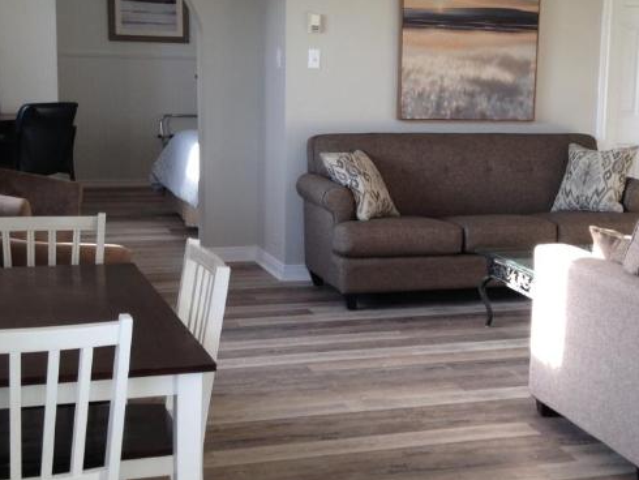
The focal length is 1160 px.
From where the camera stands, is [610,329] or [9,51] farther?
[9,51]

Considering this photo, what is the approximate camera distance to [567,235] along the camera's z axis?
635cm

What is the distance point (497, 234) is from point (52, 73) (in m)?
5.18

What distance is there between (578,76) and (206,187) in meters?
2.43

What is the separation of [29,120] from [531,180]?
3.84 meters

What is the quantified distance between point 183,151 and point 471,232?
10.7ft

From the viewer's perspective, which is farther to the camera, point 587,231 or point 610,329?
point 587,231

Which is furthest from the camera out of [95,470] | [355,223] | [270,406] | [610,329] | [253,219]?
[253,219]

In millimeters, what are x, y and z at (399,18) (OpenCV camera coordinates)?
(474, -1305, 6863)

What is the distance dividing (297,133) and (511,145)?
128 centimetres

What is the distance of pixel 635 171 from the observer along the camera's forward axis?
24.6ft

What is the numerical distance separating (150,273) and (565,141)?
264 cm

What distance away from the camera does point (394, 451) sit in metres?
4.12

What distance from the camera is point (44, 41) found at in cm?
1002

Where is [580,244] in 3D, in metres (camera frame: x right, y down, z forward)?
(1.45, 0.03, 6.37)

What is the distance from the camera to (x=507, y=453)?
4096 mm

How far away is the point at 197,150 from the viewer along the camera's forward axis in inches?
325

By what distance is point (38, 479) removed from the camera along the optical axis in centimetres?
235

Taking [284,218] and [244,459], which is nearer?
[244,459]

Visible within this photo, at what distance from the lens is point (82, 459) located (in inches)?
94.7

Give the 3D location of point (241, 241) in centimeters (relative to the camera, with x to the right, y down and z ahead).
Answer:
(-49, 1, 750)

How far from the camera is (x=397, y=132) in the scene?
22.8 feet

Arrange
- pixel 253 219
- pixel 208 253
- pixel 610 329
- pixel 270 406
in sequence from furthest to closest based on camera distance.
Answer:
pixel 253 219
pixel 270 406
pixel 610 329
pixel 208 253
